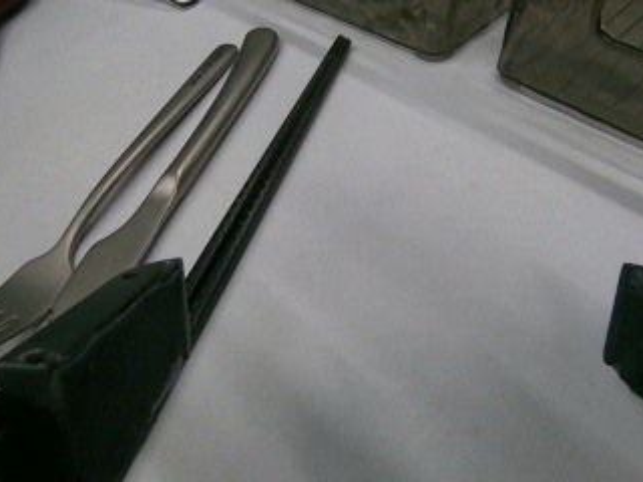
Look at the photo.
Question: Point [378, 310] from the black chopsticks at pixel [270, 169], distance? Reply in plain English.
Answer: The Euclidean distance from point [378, 310] to the black chopsticks at pixel [270, 169] measures 0.07 m.

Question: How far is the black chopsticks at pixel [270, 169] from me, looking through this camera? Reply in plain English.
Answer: The camera is separated from the black chopsticks at pixel [270, 169] by 0.17 m.

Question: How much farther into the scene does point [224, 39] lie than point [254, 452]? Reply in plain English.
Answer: From the viewpoint, point [224, 39] is farther than point [254, 452] by approximately 0.12 m.

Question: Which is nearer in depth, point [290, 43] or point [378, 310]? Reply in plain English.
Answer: The nearer to the camera, of point [290, 43] and point [378, 310], is point [378, 310].

